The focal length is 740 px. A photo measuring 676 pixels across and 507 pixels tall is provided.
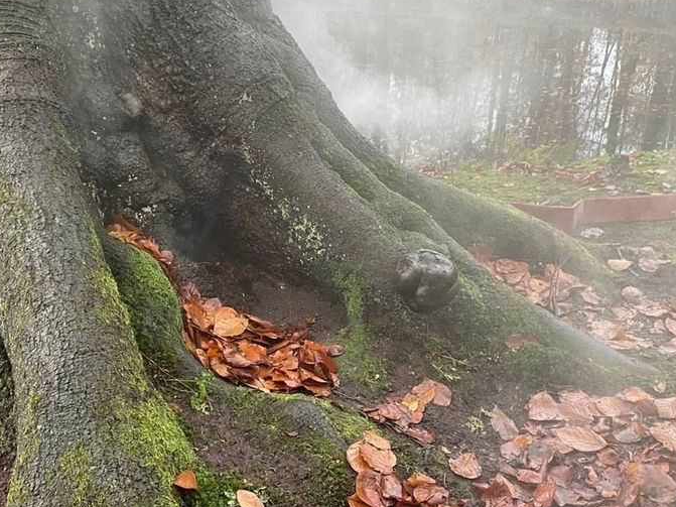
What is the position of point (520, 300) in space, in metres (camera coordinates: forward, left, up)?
(3.76, -0.92, -0.24)

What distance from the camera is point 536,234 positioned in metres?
4.85

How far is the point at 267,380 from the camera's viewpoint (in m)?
3.09

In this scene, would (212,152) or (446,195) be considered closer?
(212,152)

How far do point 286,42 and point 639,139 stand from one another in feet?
30.4

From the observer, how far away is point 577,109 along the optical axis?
44.6ft

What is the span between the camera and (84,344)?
2.39m

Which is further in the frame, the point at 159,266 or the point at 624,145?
the point at 624,145

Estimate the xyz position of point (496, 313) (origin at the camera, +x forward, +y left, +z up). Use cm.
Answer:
(365, -77, -29)

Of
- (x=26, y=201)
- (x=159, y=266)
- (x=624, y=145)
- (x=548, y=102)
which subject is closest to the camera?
(x=26, y=201)

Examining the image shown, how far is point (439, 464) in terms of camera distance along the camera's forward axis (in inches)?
117

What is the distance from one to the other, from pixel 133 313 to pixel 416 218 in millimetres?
1711

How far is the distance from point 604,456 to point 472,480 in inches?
25.1

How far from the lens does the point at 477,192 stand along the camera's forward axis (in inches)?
316

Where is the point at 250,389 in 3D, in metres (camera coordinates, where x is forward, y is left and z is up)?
(2.89, 0.34, -0.53)

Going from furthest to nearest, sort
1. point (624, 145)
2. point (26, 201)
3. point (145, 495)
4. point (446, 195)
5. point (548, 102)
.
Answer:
point (548, 102) → point (624, 145) → point (446, 195) → point (26, 201) → point (145, 495)

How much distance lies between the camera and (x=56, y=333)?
2399mm

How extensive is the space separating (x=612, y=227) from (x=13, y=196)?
5.10 meters

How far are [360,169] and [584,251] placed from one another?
193cm

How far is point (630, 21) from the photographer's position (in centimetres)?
2115

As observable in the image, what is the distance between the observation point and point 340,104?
44.3 feet

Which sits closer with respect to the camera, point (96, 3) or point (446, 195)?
point (96, 3)

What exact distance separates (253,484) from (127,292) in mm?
925
